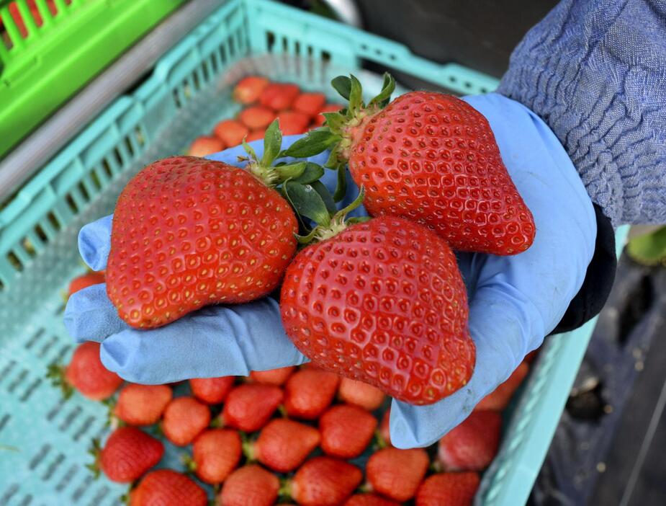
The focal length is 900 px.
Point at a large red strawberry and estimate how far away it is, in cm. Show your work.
Location: (431, 166)
Endpoints: (333, 83), (532, 240)
Size in the image = √((532 - 333)² + (240 - 83)²) = 253 px
True size ≈ 8.2 cm
Depth = focal length × true size / size in the image = 900 × 8.2 / 253 = 29.2 cm
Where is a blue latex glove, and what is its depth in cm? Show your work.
Location: (487, 277)
Endpoints: (101, 357), (595, 238)
Size in the image = √((595 - 101)² + (357 - 238)²) = 508 px
True size ≈ 17.6 cm
Depth = focal length × true size / size in the image = 900 × 17.6 / 508 = 31.2 cm
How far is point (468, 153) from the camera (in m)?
0.293
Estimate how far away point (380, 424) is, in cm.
41.6
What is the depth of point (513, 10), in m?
0.481
